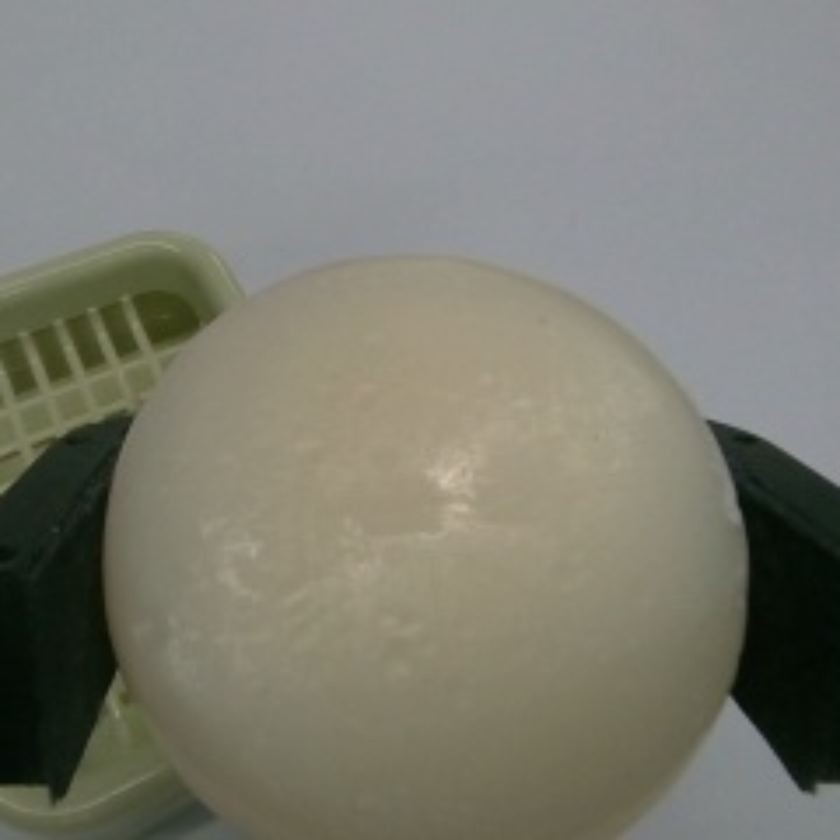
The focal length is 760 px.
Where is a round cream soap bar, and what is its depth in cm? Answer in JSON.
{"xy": [428, 533], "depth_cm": 6.5}
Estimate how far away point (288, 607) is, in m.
0.064
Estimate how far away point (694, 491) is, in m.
0.071
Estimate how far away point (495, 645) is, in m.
0.062
